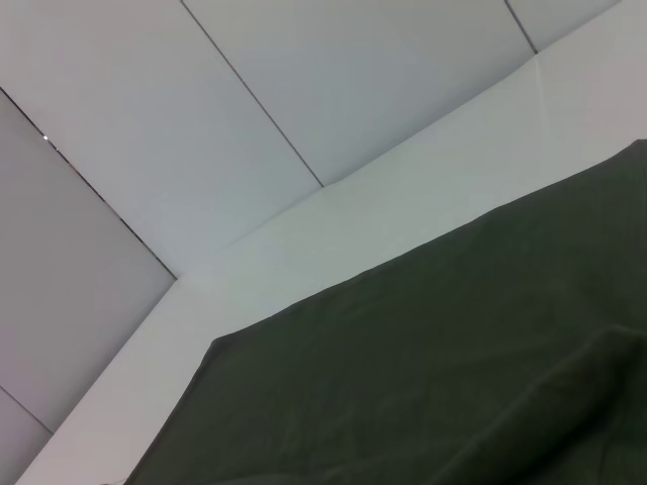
The 3D distance between the flat shirt near [425, 373] and pixel [64, 128] comes to 0.94 meters.
The picture puts pixel [421, 214] at a depth of 0.66 meters.
The distance between the lens and pixel [369, 415] is 0.41 meters.
Depth comparison of pixel [215, 249] and the flat shirt near [425, 373]: the farther is pixel [215, 249].
